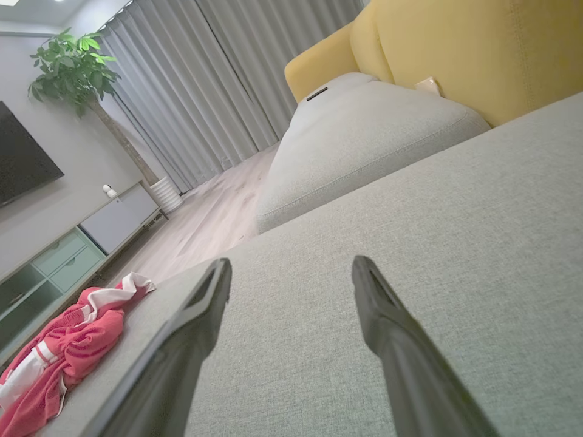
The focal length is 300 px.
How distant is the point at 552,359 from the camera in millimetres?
149

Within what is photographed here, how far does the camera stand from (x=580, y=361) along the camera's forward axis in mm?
143

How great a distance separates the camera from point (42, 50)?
277.3 centimetres

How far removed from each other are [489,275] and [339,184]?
0.477m

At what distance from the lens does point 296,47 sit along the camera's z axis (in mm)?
3485

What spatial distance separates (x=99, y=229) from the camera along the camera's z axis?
2408mm

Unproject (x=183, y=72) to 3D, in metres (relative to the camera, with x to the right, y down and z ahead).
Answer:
(-1.291, -1.736, 3.666)

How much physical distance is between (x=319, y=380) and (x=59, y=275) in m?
2.413

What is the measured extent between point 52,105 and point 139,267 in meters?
2.074

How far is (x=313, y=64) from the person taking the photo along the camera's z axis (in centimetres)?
271.0

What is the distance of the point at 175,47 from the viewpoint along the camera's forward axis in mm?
3552

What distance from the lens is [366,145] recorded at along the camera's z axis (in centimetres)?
69.3

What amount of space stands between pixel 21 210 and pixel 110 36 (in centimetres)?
240.7

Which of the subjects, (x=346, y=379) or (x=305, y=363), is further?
(x=305, y=363)

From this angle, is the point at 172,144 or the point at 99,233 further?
the point at 172,144

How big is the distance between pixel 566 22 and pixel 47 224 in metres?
3.153

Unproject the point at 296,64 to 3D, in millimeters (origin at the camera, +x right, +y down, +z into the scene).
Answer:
(45, -1360, 2756)

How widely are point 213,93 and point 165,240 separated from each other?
2.092 metres

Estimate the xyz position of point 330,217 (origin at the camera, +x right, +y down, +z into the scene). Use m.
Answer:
(0.053, -0.001, 0.410)

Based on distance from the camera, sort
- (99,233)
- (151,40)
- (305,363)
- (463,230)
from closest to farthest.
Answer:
(305,363), (463,230), (99,233), (151,40)

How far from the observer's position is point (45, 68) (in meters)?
2.835

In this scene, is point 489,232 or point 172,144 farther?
point 172,144

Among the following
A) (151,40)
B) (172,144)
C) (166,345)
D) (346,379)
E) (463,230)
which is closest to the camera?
(166,345)
